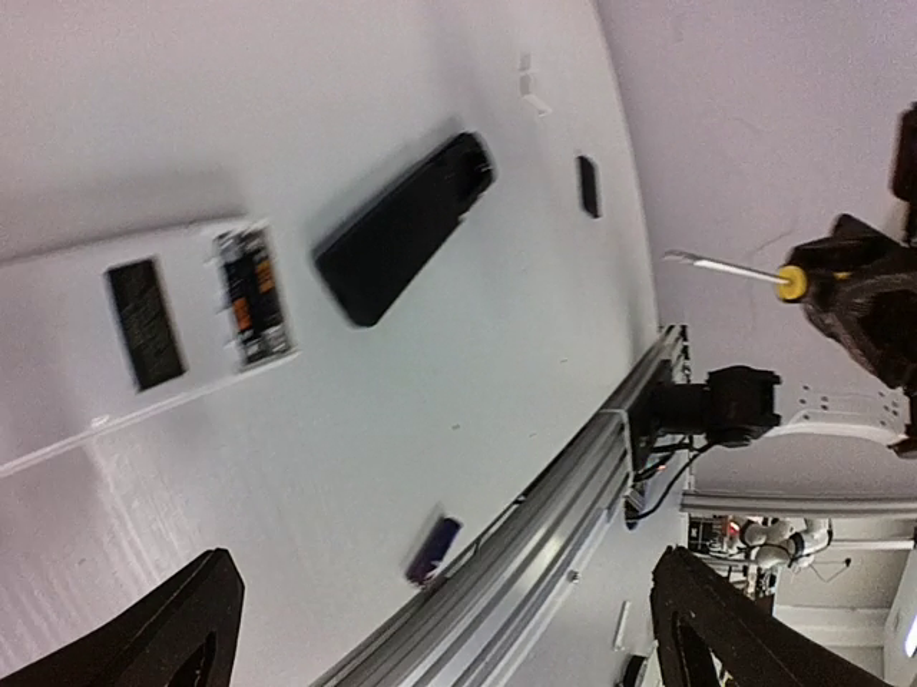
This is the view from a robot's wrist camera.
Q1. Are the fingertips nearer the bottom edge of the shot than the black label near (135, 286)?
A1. Yes

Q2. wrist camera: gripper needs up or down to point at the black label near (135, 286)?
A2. up

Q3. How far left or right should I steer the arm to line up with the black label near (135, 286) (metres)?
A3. 0.091 to the left

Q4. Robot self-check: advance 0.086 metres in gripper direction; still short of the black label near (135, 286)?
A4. No

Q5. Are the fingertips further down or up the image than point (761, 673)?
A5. Up

